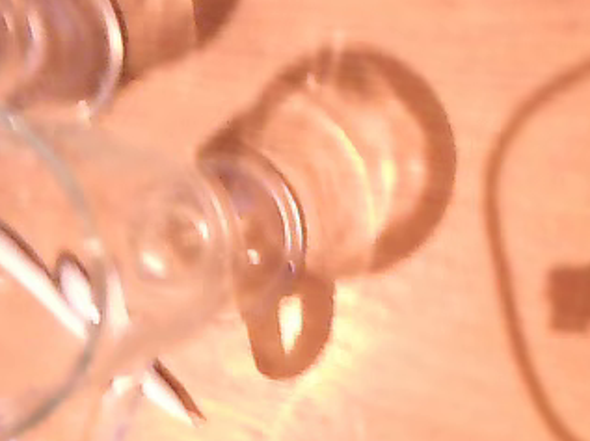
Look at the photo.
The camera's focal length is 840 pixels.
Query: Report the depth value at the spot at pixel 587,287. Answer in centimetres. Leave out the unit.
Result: 22.8
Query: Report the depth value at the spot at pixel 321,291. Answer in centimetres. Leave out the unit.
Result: 25.4
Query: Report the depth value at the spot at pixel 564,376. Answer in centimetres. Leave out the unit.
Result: 23.0
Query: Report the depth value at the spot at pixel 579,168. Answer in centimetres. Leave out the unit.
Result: 22.8
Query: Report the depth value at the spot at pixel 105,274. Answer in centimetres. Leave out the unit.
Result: 27.7
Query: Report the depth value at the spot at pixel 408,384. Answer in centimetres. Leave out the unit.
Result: 24.6
